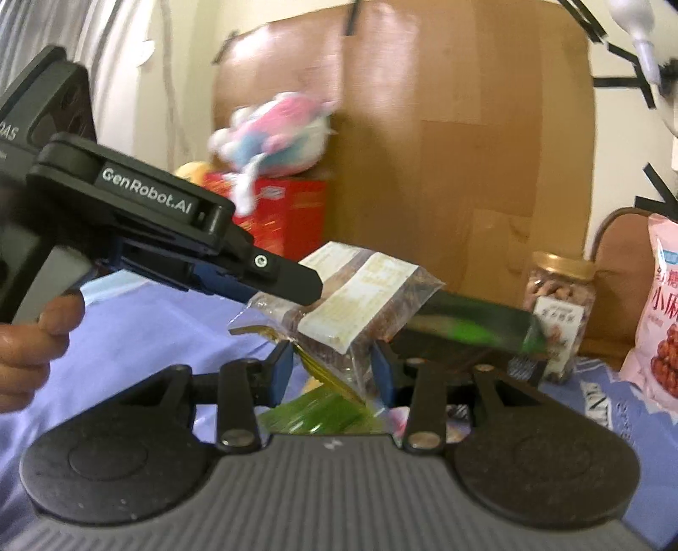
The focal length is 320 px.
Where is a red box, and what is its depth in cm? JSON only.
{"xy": [286, 222], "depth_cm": 44.7}
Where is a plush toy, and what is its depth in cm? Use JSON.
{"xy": [279, 138], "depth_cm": 40.2}
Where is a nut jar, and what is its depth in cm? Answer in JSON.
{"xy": [561, 291], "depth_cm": 29.7}
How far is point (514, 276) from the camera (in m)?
0.409
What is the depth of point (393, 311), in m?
0.150
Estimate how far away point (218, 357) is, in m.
0.327
